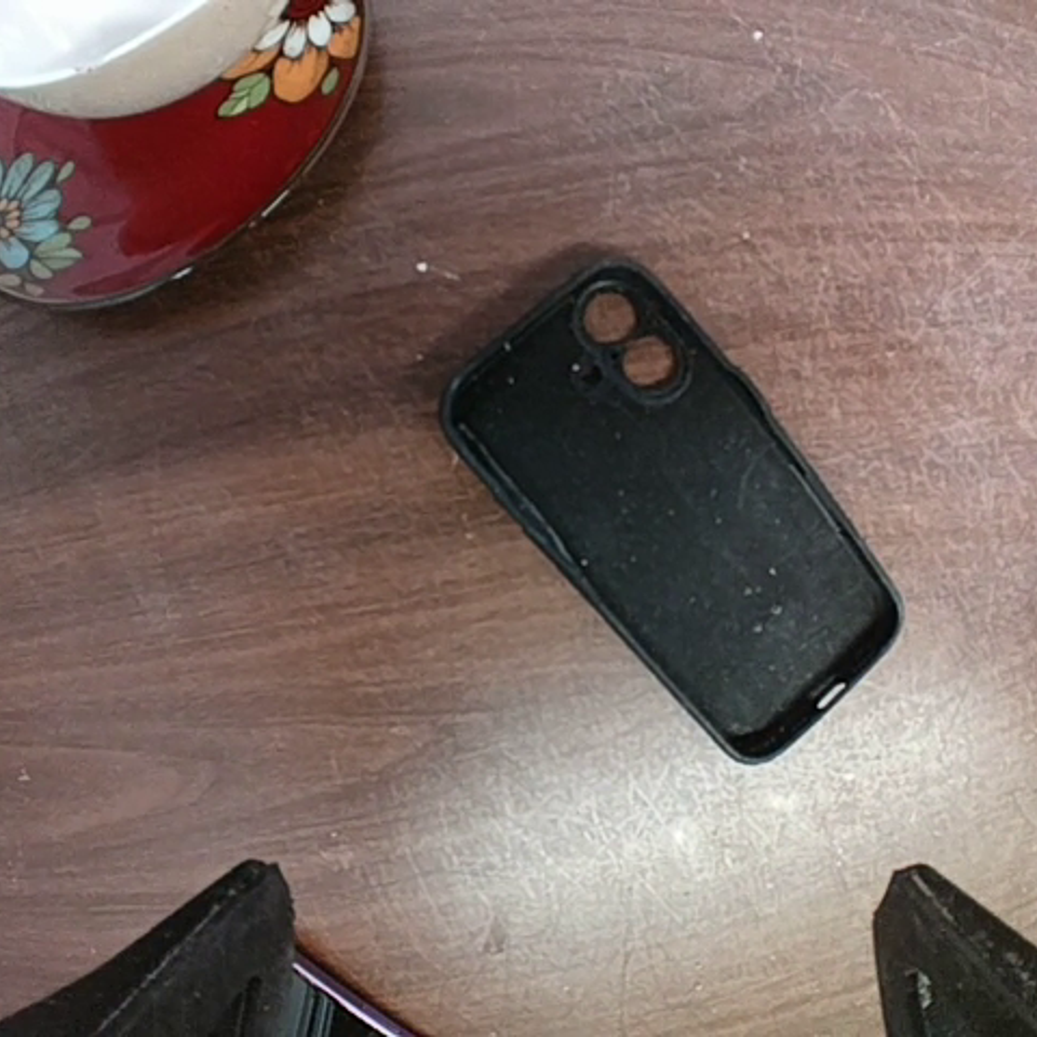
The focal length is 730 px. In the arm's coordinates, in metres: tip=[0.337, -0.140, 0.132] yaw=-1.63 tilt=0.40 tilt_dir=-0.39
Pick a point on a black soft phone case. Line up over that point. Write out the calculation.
Black soft phone case: pixel (677, 506)
Where the gripper would land: (531, 698)
Error right in the picture ≈ 0.043 m
Error up in the picture ≈ 0.057 m
Picture right, in the arm's axes = (cos(yaw), sin(yaw)) = (cos(-1.63), sin(-1.63)) = (-0.059, -0.998)
Picture up, in the arm's axes = (-sin(yaw), cos(yaw)) = (0.998, -0.059)
Move = error right × picture right + error up × picture up = 0.043 × (-0.059, -0.998) + 0.057 × (0.998, -0.059) = (0.054, -0.046) m
New position = tip + move = (0.337, -0.140) + (0.054, -0.046) = (0.391, -0.186) m
Distance to move = √(0.054² + (-0.046)²) = 0.071 m
Lined up already (within 0.02 m)? 0.071 ≥ 0.02, so no
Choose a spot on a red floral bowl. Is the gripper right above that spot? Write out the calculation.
Red floral bowl: pixel (72, 214)
Where the gripper would land: (531, 698)
Error right in the picture ≈ -0.147 m
Error up in the picture ≈ 0.151 m
Picture right, in the arm's axes = (cos(yaw), sin(yaw)) = (cos(-1.63), sin(-1.63)) = (-0.059, -0.998)
Picture up, in the arm's axes = (-sin(yaw), cos(yaw)) = (0.998, -0.059)
Move = error right × picture right + error up × picture up = -0.147 × (-0.059, -0.998) + 0.151 × (0.998, -0.059) = (0.159, 0.138) m
New position = tip + move = (0.337, -0.140) + (0.159, 0.138) = (0.496, -0.002) m
Distance to move = √(0.159² + 0.138²) = 0.211 m
Lined up (within 0.02 m)? 0.211 ≥ 0.02, so no
